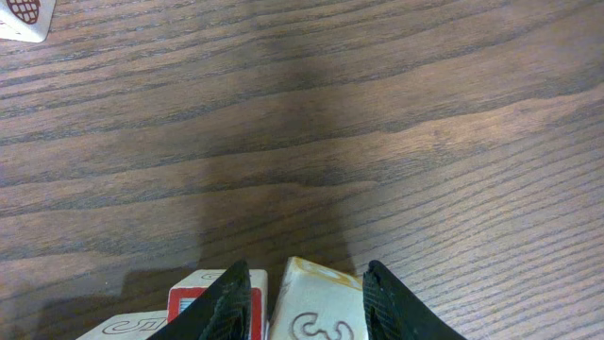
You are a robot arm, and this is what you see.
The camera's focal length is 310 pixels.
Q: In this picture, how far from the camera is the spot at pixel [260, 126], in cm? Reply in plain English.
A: The distance from the camera to the spot at pixel [260, 126] is 13.5 cm.
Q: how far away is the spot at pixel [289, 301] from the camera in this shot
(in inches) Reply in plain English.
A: The distance between the lens and the spot at pixel [289, 301] is 3.8 in.
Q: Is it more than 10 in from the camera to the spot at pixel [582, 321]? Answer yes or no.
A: no
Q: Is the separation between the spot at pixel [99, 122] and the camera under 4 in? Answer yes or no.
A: no
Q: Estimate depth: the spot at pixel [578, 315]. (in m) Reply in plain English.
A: From where the picture was taken, the spot at pixel [578, 315] is about 0.135 m away.
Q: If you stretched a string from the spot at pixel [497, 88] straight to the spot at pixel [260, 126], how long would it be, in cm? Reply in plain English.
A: Between the spot at pixel [497, 88] and the spot at pixel [260, 126], the distance is 11.5 cm.
